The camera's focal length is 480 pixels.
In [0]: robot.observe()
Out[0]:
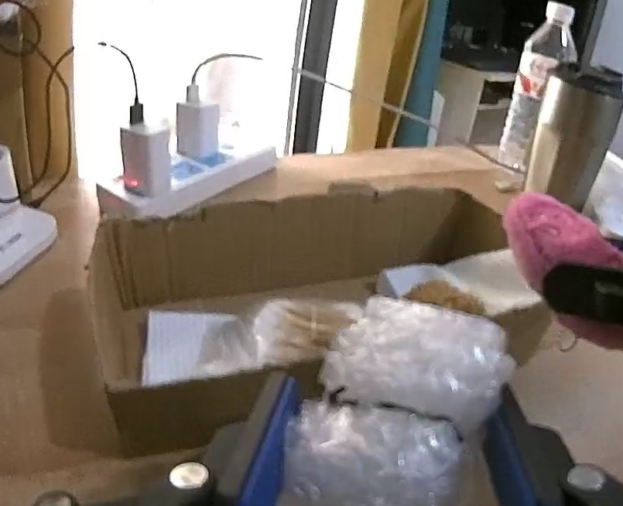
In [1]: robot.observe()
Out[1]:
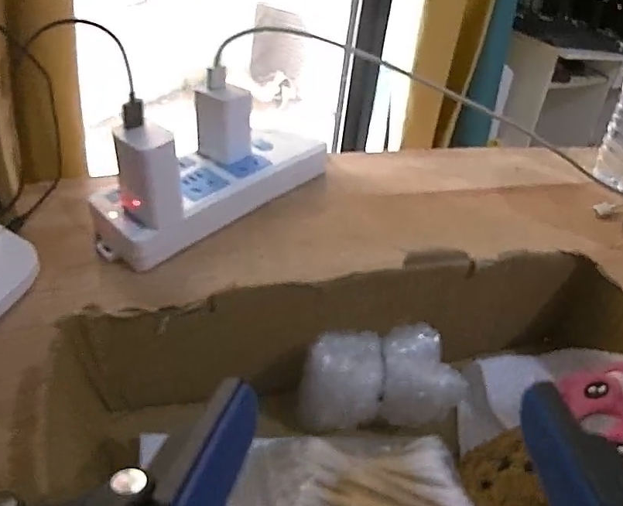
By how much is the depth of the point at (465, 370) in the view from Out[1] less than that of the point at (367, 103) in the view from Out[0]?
33.2 inches
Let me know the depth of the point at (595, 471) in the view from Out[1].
approximately 2.8 inches
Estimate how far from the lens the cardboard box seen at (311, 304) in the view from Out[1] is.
approximately 7.8 inches
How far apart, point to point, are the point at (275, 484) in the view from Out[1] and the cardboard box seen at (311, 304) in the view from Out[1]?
approximately 2.9 inches
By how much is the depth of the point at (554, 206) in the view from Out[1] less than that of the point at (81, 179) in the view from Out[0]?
2.9 inches
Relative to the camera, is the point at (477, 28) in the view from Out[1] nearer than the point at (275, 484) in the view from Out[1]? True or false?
false
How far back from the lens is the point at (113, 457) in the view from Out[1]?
approximately 7.5 inches
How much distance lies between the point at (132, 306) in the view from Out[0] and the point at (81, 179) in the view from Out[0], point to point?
approximately 9.3 inches
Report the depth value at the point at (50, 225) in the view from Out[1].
approximately 12.8 inches
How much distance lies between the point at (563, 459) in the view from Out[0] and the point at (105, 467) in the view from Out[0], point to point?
approximately 8.5 inches
